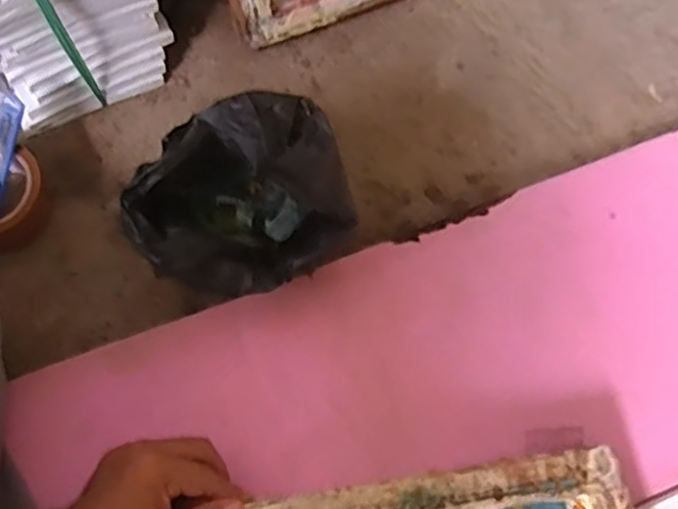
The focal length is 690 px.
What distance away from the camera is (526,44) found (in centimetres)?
75.3

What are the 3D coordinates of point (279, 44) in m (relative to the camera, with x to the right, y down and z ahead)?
(-0.064, -0.224, 0.718)

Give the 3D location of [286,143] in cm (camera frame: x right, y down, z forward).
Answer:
(-4.1, -8.5, 52.3)

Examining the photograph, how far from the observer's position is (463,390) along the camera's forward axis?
615 mm

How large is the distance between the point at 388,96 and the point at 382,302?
0.749 ft

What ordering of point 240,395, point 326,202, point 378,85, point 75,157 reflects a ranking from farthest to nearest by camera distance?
point 378,85, point 75,157, point 240,395, point 326,202

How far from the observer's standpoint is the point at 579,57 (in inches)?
29.85

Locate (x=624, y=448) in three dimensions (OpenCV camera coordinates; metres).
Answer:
(0.228, 0.155, 0.617)

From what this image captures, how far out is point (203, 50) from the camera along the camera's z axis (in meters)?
0.71

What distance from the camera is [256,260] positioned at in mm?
558

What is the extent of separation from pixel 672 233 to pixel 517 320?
0.549 feet

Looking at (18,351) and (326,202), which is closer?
(326,202)

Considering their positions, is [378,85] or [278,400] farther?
[378,85]

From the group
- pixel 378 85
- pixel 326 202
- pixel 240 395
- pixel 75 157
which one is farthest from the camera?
pixel 378 85

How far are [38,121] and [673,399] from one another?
623mm

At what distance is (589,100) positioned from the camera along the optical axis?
739mm

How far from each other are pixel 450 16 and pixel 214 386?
466 millimetres

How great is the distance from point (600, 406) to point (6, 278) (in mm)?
533

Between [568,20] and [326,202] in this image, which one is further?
[568,20]

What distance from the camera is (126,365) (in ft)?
1.89

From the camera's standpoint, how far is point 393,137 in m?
0.70

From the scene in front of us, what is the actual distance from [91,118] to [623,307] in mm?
526

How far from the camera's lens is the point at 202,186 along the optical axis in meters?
0.59
